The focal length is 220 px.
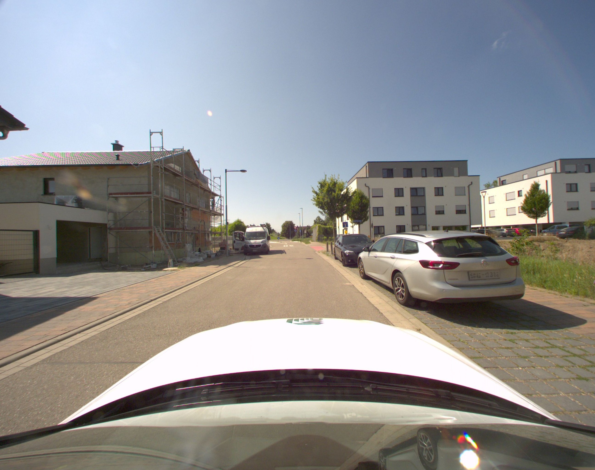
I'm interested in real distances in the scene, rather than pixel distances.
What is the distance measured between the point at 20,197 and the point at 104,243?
612 cm

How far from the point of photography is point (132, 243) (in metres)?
13.8

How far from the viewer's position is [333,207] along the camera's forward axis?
16780mm

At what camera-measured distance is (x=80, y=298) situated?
544 centimetres

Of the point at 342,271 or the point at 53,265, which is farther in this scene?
the point at 53,265

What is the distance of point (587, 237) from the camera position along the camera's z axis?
2287 centimetres

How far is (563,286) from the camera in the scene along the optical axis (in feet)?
16.1

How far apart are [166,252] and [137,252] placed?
2526mm

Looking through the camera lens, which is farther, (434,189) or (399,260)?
(434,189)

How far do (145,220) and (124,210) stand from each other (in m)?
1.47

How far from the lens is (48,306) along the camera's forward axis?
4885mm

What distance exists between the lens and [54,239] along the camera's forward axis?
10249 mm

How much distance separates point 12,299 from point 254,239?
13.8m

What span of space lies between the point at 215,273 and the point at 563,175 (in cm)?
5286

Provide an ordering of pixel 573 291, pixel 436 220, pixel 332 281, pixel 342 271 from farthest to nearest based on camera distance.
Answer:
pixel 436 220 > pixel 342 271 > pixel 332 281 > pixel 573 291

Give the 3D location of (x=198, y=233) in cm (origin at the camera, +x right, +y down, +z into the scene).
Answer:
(-964, -3, 2074)

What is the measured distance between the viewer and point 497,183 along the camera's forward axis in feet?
154

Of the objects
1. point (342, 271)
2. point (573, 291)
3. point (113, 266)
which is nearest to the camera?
point (573, 291)

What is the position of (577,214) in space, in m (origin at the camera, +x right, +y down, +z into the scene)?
(43.49, -3.07, 35.09)

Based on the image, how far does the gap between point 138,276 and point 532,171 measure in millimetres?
57609

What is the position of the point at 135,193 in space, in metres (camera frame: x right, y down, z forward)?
(-9.58, -2.28, 12.85)

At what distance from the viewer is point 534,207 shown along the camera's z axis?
83.6 ft

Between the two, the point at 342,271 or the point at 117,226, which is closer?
the point at 342,271
